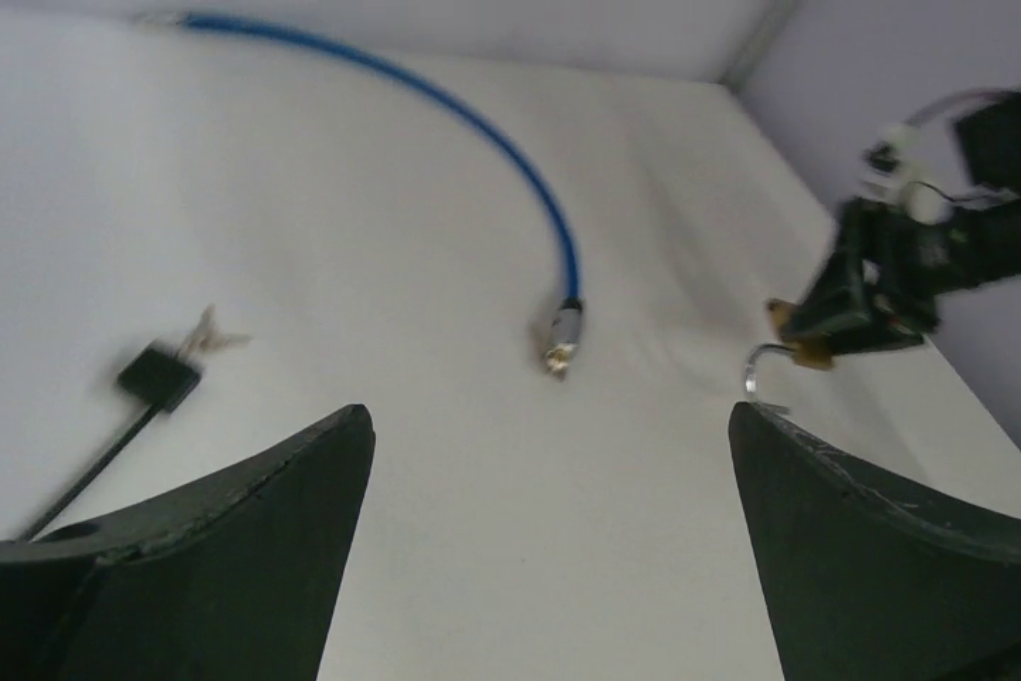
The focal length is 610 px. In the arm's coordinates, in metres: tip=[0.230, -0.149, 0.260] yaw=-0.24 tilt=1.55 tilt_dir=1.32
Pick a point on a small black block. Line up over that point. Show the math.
Small black block: at (160, 376)
Spot straight below the gripper: (389, 641)
Gap right in the picture: about -0.156 m
Gap up in the picture: about 0.125 m
Picture right, in the arm's axes = (cos(yaw), sin(yaw)) = (cos(-0.24), sin(-0.24)) = (0.971, -0.238)
Picture up, in the arm's axes = (-sin(yaw), cos(yaw)) = (0.238, 0.971)
Move = gap right * picture right + gap up * picture up = -0.156 * (0.971, -0.238) + 0.125 * (0.238, 0.971) = (-0.122, 0.159) m
Goal = tip + move = (0.230, -0.149) + (-0.122, 0.159) = (0.108, 0.010) m
Distance to move = sqrt((-0.122)^2 + 0.159^2) = 0.200 m
Lined up before the move (within 0.02 m)? 0.200 >= 0.02, so no
